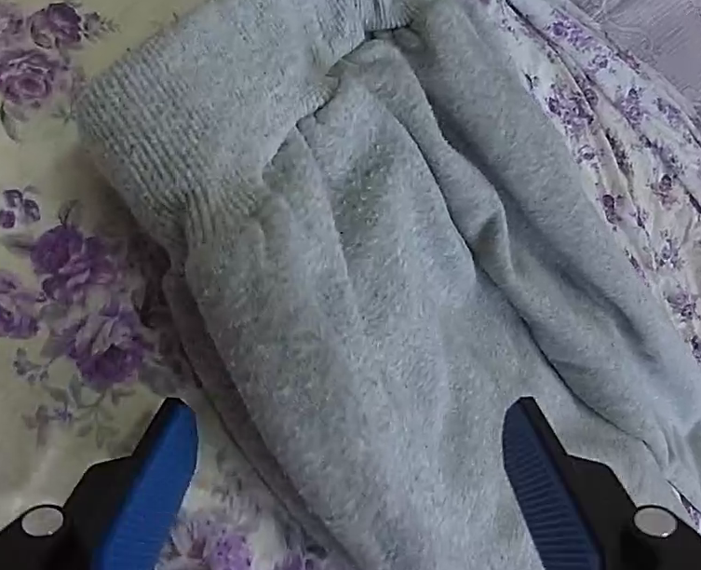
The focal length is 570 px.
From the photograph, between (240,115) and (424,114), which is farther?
(424,114)

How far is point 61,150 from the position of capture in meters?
0.130

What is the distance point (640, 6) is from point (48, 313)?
2.409 ft

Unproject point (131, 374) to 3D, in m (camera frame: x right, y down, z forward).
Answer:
(-0.049, 0.020, 0.122)

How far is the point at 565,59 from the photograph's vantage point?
0.566m

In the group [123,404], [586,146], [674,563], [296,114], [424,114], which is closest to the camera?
[674,563]

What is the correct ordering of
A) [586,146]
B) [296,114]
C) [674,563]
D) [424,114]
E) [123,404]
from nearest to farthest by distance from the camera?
[674,563]
[123,404]
[296,114]
[424,114]
[586,146]

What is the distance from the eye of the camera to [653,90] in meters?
0.588

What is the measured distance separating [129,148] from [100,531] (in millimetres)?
79

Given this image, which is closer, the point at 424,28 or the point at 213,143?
the point at 213,143

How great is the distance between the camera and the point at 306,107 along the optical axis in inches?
6.14

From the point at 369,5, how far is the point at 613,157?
1.523 ft

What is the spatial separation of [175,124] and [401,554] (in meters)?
0.110

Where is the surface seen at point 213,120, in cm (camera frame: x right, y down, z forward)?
(-3.1, -3.8, 12.5)

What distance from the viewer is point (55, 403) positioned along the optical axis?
106mm

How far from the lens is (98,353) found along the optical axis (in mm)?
117

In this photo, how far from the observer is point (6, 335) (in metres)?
0.104

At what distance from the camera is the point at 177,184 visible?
0.390 ft

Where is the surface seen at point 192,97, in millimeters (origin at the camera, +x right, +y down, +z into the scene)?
(-36, -43, 122)

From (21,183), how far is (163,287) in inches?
1.72

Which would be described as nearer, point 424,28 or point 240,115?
point 240,115

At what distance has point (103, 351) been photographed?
0.389ft

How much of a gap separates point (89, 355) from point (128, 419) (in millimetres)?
16
